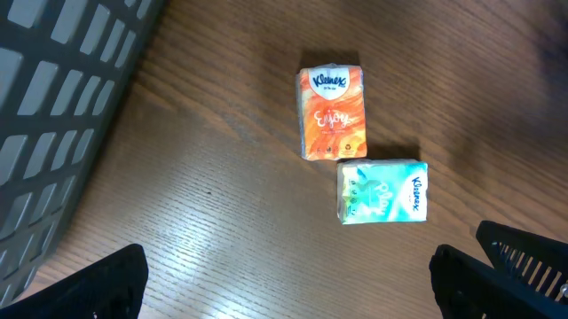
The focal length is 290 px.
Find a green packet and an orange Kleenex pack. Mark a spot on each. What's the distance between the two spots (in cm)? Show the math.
Green packet: pixel (382, 185), depth ~ 23.7 cm
Orange Kleenex pack: pixel (330, 83), depth ~ 22.9 cm
Offset across the image ~ 9.3 cm
Depth offset = 23.7 - 22.9 = 0.8 cm
Straight-line distance = sqrt(offset across the image**2 + depth offset**2) = sqrt(9.3**2 + 0.8**2) = 9.3 cm
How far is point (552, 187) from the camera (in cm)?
28.5
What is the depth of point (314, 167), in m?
0.263
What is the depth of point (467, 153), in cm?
27.4
